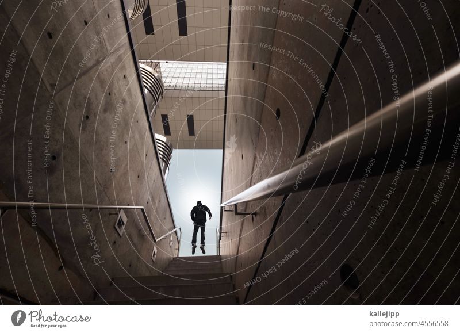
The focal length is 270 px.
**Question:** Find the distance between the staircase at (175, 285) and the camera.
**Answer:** 372.7 cm

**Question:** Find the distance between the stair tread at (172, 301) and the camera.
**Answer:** 337.1 cm

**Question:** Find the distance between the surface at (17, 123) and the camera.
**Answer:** 262.0 cm

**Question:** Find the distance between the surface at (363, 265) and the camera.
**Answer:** 194.1 cm

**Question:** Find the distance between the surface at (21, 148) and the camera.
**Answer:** 266.5 cm

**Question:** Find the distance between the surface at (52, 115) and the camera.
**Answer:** 295.4 cm

